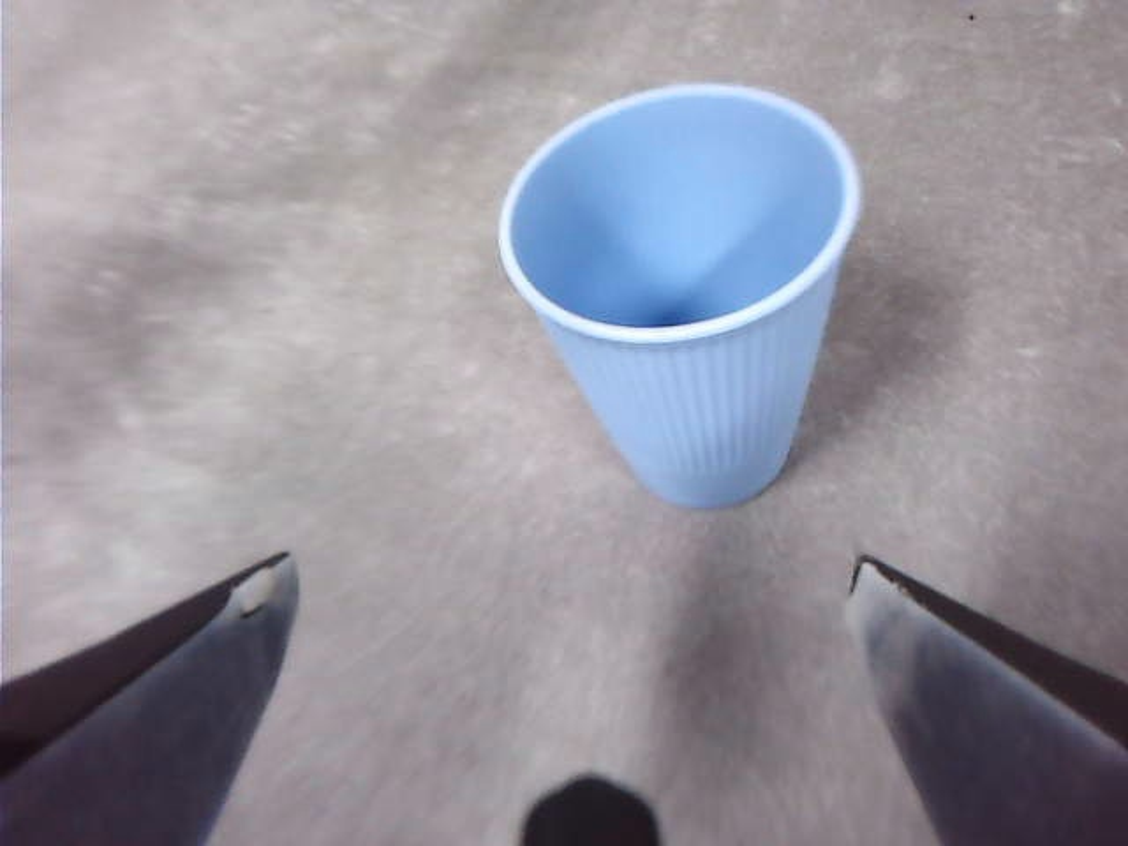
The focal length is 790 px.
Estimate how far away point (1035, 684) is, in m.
0.090
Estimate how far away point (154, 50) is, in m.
0.506
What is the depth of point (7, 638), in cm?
28.6
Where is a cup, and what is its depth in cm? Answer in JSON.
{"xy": [679, 224], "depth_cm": 23.1}
